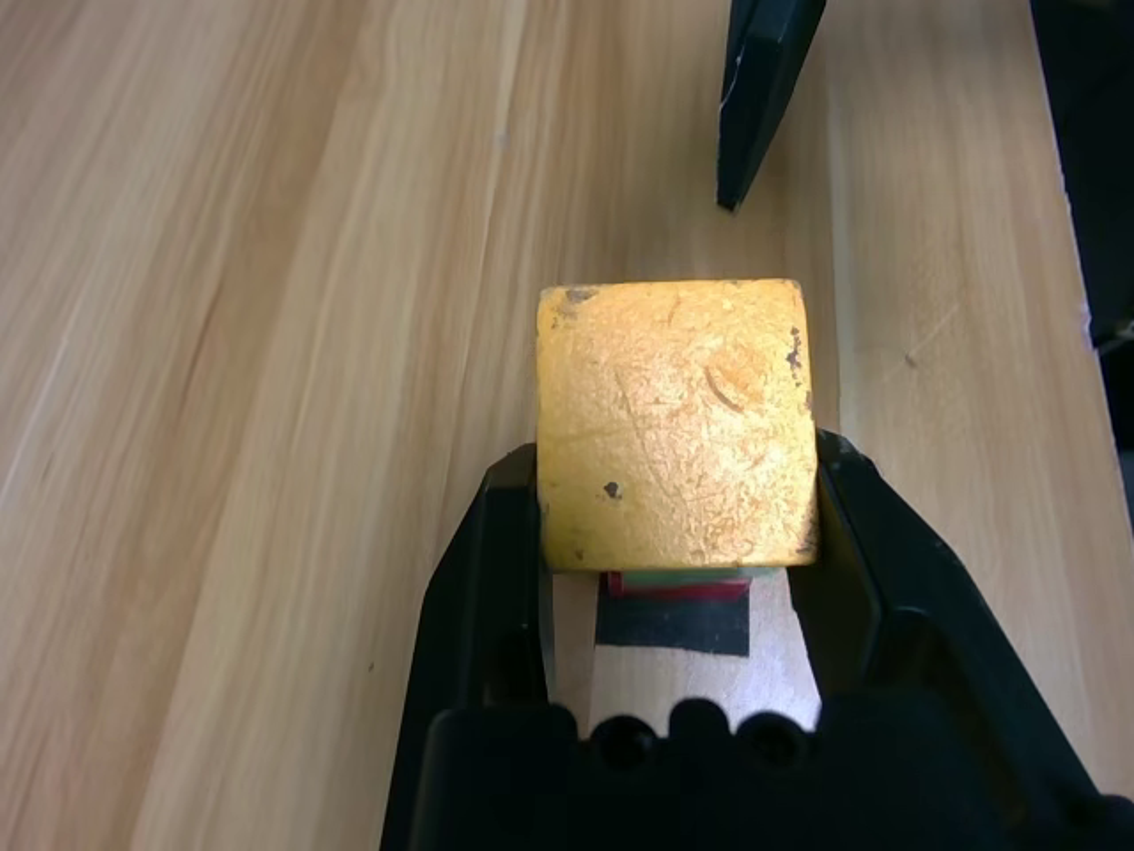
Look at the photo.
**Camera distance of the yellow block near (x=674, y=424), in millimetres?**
102 mm

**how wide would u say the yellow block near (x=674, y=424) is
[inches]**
1.6 in

